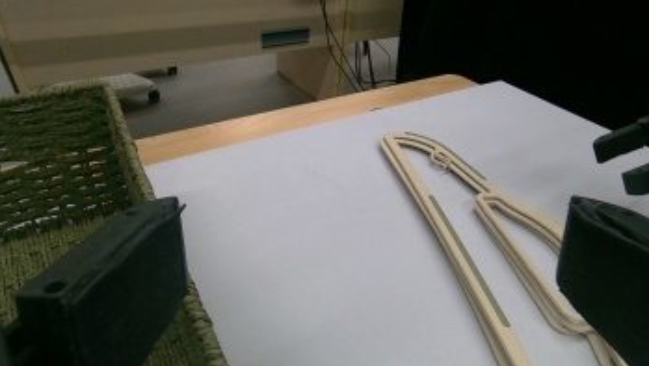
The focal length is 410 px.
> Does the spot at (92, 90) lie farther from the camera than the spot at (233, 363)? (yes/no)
Yes.
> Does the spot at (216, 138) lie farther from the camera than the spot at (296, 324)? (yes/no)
Yes.
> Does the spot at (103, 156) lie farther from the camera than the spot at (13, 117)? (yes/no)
Yes.
